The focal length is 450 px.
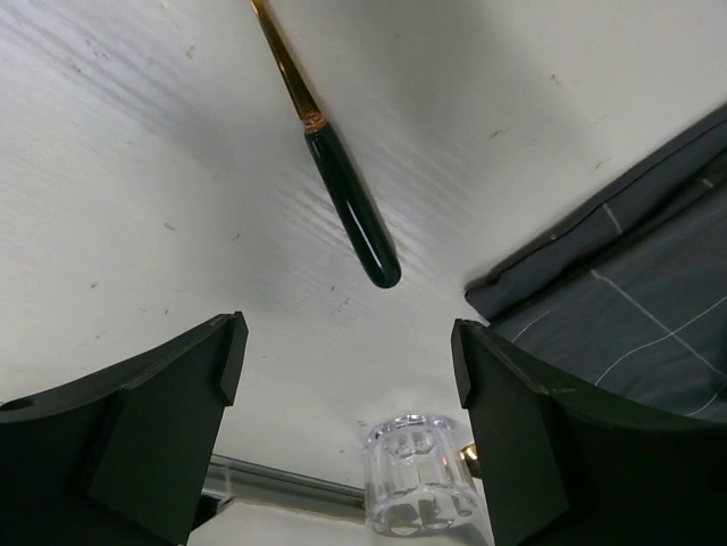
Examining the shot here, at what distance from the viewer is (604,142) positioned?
0.580ft

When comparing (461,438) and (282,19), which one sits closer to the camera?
(282,19)

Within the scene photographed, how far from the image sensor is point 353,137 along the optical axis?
162mm

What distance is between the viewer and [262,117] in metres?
0.154

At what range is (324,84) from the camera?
148 millimetres

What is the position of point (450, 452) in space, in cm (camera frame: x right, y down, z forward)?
(5.7, 11.5, 29.3)

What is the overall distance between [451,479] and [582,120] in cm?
21.7

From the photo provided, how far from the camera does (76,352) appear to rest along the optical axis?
0.222 meters

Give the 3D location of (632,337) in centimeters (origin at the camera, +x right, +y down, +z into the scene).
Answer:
(16.1, 3.6, 26.5)

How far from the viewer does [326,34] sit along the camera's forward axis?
138mm

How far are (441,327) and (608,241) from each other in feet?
0.300

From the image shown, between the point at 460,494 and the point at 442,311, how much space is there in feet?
0.403

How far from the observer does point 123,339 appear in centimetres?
21.9

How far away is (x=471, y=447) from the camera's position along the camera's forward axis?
13.76 inches

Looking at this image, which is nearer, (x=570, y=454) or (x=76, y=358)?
(x=570, y=454)

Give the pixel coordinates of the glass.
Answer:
(419, 471)

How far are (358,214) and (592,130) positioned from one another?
0.318 feet
